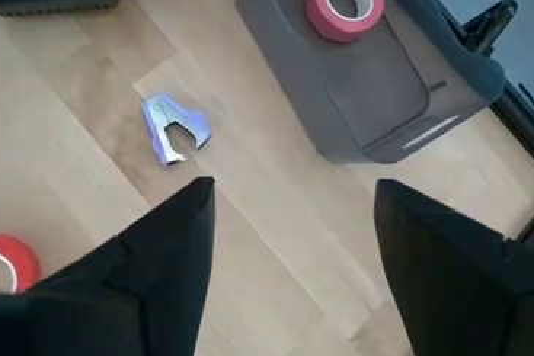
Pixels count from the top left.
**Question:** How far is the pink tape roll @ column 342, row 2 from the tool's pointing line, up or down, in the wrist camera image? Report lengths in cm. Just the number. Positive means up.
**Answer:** +0.5

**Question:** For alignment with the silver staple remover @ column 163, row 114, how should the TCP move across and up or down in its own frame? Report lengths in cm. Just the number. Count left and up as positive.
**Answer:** (+8.1, -6.7)

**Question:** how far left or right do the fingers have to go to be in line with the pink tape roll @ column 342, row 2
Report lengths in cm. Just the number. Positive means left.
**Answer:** -6.5

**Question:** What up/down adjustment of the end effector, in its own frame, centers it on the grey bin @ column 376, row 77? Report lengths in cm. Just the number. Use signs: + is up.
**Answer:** -5.8

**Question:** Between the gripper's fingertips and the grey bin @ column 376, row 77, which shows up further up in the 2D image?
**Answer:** the grey bin @ column 376, row 77

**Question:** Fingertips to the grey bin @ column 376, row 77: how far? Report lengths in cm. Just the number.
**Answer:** 33.0

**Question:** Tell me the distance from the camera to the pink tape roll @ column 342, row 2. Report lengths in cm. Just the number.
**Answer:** 41.6

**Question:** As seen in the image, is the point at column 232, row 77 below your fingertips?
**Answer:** no

